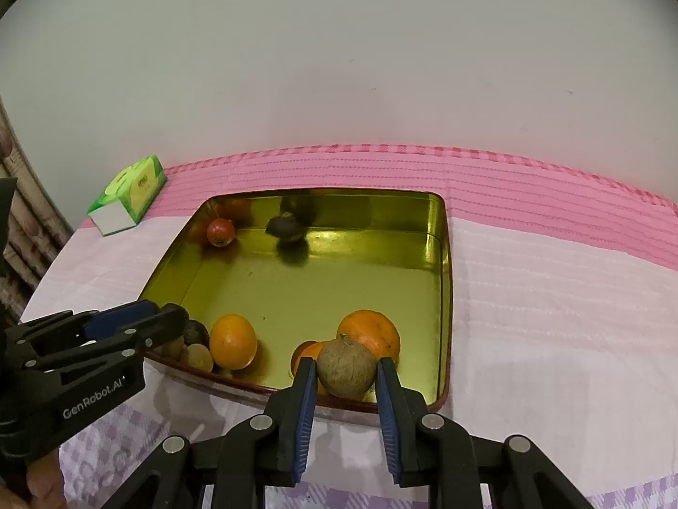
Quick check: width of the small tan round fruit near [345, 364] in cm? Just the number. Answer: 2.4
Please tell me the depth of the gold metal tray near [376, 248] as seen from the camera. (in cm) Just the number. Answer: 26.0
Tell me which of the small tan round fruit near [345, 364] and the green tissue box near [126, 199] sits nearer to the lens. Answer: small tan round fruit
